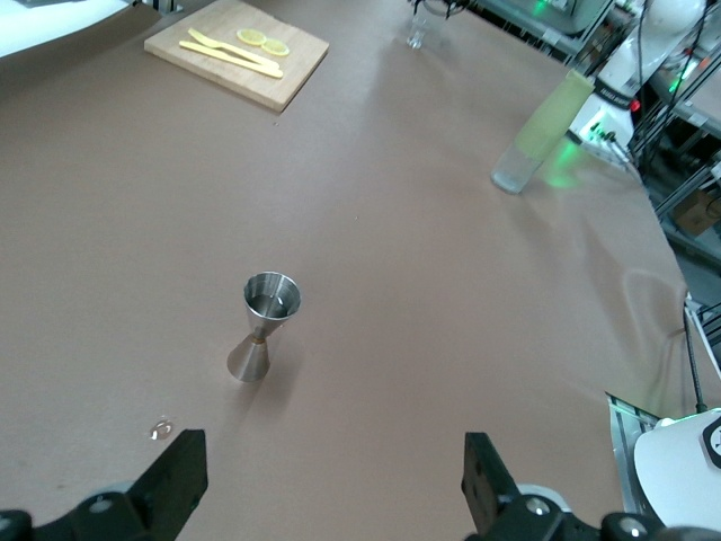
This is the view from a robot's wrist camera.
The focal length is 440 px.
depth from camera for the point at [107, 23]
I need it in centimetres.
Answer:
72.3 cm
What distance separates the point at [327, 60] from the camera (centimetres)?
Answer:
95.3 cm
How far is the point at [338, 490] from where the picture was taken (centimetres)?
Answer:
38.7 cm
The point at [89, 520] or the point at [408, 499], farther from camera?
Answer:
The point at [408, 499]
